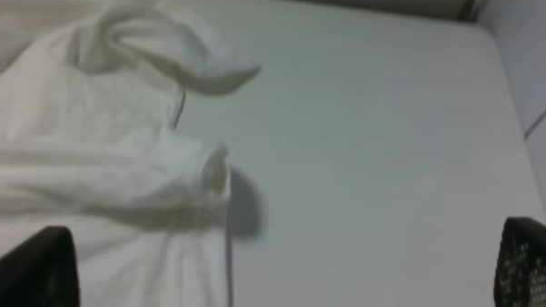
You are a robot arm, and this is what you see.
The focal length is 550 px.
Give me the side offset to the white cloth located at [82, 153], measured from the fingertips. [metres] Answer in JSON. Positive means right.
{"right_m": -0.159}
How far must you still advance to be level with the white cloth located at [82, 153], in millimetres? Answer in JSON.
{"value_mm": 321}
